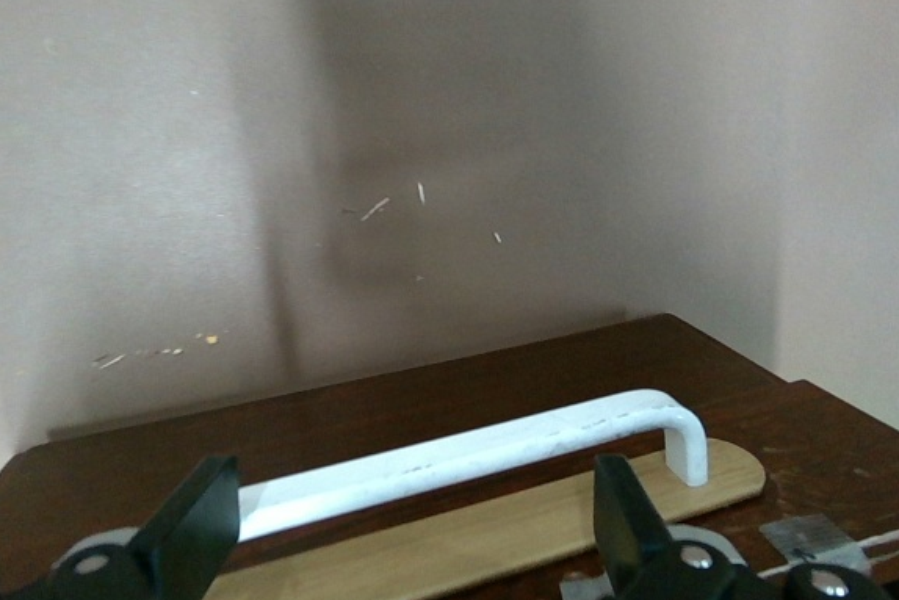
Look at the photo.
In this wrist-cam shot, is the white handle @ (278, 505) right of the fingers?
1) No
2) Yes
1) No
